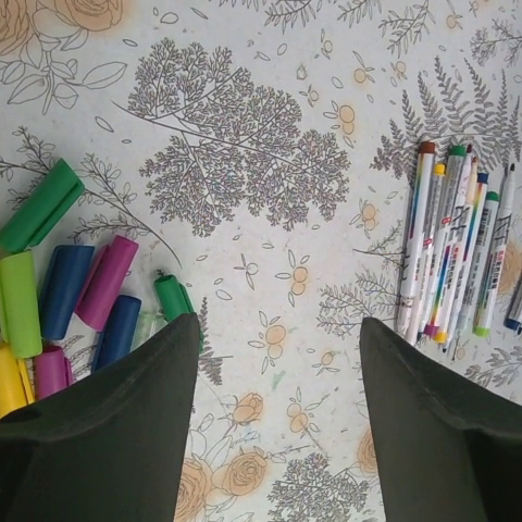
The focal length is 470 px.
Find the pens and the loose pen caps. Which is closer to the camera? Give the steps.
Pens: at (462, 250), depth ~ 32.9 cm
Loose pen caps: at (33, 299), depth ~ 18.6 cm
Comparison: 18.6 < 32.9
Closer to the camera: loose pen caps
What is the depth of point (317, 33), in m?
0.250
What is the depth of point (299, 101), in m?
0.250
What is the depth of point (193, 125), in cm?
22.1
